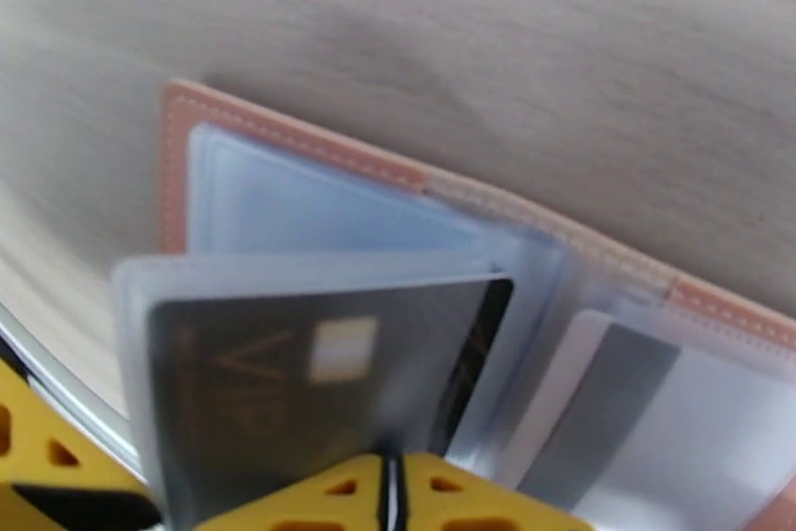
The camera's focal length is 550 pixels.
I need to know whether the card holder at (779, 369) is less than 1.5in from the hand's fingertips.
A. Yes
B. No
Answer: B. No
